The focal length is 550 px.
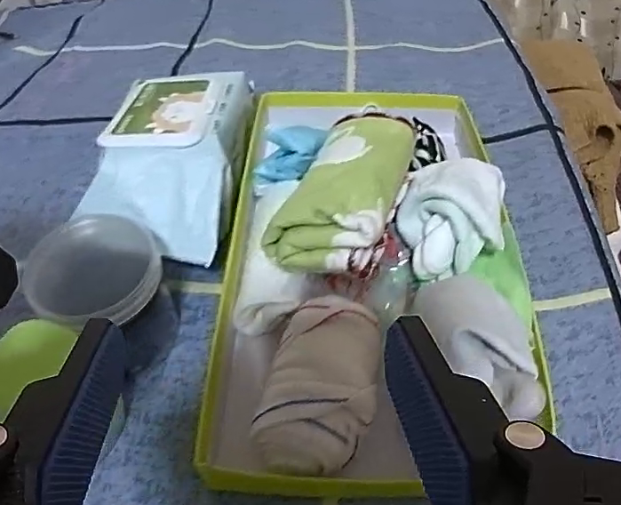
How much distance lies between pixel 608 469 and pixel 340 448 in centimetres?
14.6

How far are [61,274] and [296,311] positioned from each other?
0.380ft

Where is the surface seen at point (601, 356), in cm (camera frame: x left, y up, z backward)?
(-15.8, -6.0, -26.4)

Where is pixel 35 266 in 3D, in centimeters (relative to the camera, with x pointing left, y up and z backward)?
(13.6, -1.0, -24.9)

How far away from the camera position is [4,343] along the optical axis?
214 mm

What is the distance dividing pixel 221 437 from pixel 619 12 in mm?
841

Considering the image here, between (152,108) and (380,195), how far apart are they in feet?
0.525

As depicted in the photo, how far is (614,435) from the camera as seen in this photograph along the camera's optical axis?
0.769ft

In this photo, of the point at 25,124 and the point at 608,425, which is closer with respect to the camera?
the point at 608,425

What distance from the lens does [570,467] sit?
74 millimetres

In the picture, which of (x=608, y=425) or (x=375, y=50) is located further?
(x=375, y=50)

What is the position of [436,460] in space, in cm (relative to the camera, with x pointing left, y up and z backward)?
(-2.2, -3.6, -8.9)

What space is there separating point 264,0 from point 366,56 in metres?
0.189

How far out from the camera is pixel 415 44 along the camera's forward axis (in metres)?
0.515

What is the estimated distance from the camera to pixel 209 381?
0.776 feet

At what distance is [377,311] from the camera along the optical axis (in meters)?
0.284

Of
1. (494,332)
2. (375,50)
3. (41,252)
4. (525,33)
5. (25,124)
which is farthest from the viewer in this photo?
(525,33)

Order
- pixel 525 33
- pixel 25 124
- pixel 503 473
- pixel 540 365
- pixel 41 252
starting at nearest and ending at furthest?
1. pixel 503 473
2. pixel 540 365
3. pixel 41 252
4. pixel 25 124
5. pixel 525 33

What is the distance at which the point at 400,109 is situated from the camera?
398mm

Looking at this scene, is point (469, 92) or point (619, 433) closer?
point (619, 433)

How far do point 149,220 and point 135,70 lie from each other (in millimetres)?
273

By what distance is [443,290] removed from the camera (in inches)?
9.87

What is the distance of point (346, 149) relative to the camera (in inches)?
11.13
